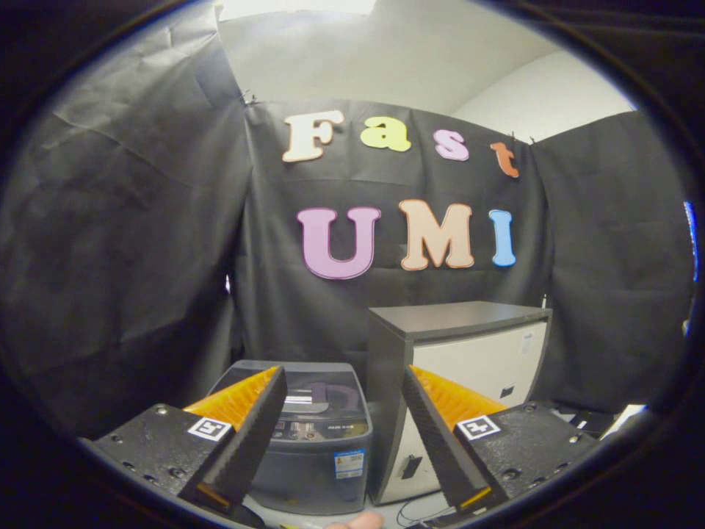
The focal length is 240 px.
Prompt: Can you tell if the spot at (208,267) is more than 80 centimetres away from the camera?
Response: No

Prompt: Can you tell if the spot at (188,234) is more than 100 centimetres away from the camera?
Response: No

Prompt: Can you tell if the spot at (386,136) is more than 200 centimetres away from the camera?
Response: No

